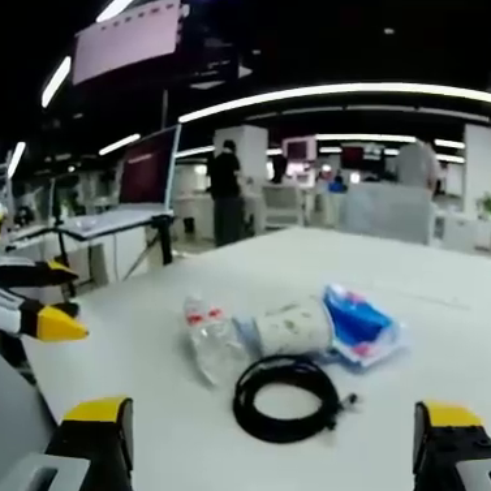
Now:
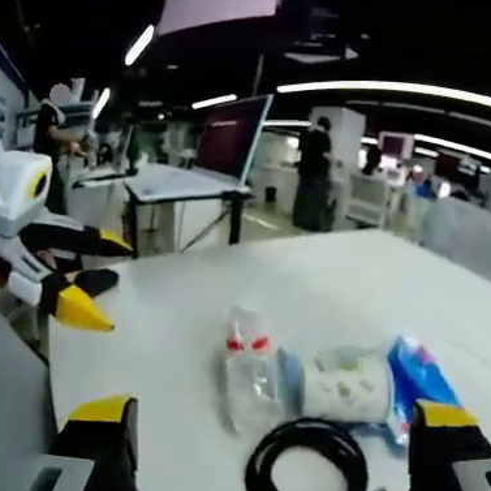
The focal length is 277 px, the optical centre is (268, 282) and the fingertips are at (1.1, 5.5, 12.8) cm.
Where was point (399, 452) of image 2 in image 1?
[354, 369]
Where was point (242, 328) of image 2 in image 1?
[197, 308]
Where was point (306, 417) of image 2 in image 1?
[267, 356]
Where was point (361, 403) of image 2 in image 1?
[306, 330]
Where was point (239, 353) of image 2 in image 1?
[199, 324]
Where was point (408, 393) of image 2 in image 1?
[348, 325]
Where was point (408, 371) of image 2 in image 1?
[344, 310]
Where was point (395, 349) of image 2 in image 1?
[327, 295]
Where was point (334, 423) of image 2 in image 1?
[293, 357]
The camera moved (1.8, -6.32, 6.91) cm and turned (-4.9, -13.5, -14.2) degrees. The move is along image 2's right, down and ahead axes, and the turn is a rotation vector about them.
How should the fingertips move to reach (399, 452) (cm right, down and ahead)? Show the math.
Same point in image 1: (354, 369)
Lens distortion: too large to triangulate
Depth ~ 22.5 cm
Right of the camera ~ 13.6 cm
Down from the camera ~ 17.8 cm
Offset = (right, down, depth) - fingertips = (13.6, 17.8, 22.5) - (1.1, 5.5, 12.8) = (12.5, 12.3, 9.7) cm
Would the fingertips close on that exact spot? no
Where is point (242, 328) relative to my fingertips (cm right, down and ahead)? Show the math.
Same point in image 1: (197, 308)
Lens distortion: small
Without the rotation = (197, 308) rotated by (4.9, 13.5, 14.2) degrees = (262, 274)
Disparity in y = 274 - 328 = -54 px
Pixels from centre = 274 - 282 = -8 px
Depth = (focal length * move down - pixels from centre * move ahead) / disparity = (277 * (-6.32) - (-8) * 6.91) / (-54) = (-1750.64 - (-55.28)) / (-54) = -1695.36 / (-54) = 31.4 cm
Right of the camera = (x - centre x) * depth / focal length = (242 - 268) * 31.4 / 277 = -2.9 cm
Down from the camera = (y - centre y) * depth / focal length = (328 - 282) * 31.4 / 277 = 5.2 cm
Offset = (right, down, depth) - fingertips = (-2.9, 5.2, 31.4) - (1.1, 5.5, 12.8) = (-4.0, -0.3, 18.6) cm
Would the fingertips close on that exact spot? no
